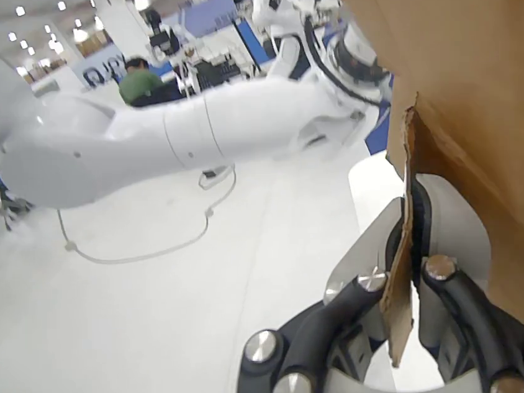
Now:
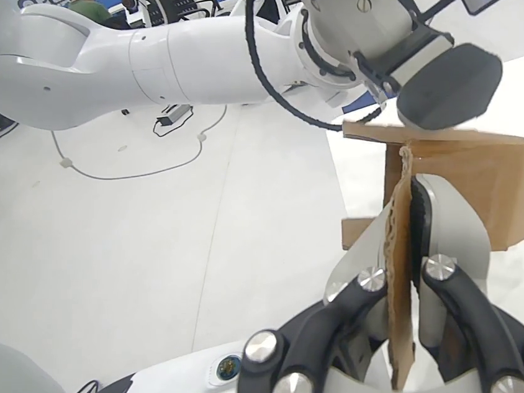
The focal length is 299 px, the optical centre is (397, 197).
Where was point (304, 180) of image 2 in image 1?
[335, 224]
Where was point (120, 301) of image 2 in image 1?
[158, 350]
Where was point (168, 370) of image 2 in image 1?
out of view
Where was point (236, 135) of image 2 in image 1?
[272, 184]
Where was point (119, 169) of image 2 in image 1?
[166, 220]
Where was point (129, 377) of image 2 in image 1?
out of view
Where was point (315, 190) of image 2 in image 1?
[345, 234]
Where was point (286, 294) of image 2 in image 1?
hidden
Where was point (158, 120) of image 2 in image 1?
[202, 174]
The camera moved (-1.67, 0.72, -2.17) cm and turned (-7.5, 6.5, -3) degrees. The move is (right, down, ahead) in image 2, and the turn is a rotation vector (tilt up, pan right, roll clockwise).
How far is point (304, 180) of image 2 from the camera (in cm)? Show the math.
Match in image 1: (335, 224)
Lens distortion: small
Without the rotation = (335, 224) rotated by (7.5, -6.5, 3) degrees = (298, 181)
Shift in x = 298 - 304 = -6 px, too small to triangulate
Depth ≈ 157.9 cm
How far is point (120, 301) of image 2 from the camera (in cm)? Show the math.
Match in image 1: (158, 350)
Lens distortion: too large to triangulate
Depth ≈ 120.2 cm
